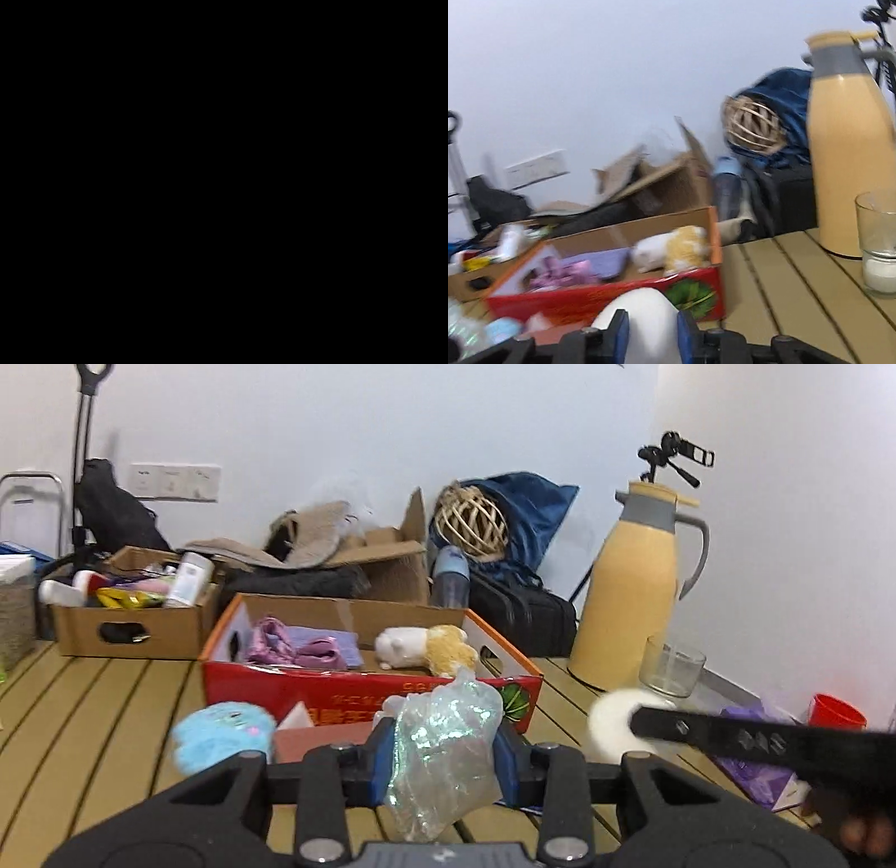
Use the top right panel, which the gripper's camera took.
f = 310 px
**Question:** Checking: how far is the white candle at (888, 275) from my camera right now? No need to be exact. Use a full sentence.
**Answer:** The estimated depth of the white candle at (888, 275) from the camera is 0.27 metres.

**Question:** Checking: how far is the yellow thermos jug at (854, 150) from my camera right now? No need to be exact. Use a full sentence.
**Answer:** The estimated depth of the yellow thermos jug at (854, 150) from the camera is 0.35 metres.

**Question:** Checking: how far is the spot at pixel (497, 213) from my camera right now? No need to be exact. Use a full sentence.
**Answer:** The estimated depth of the spot at pixel (497, 213) from the camera is 0.88 metres.

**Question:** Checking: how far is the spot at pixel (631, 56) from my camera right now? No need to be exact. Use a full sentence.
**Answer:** The estimated depth of the spot at pixel (631, 56) from the camera is 1.02 metres.

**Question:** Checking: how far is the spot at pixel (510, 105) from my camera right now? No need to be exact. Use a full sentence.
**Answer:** The estimated depth of the spot at pixel (510, 105) from the camera is 1.06 metres.

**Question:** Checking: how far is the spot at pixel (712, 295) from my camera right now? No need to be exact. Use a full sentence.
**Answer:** The estimated depth of the spot at pixel (712, 295) from the camera is 0.32 metres.

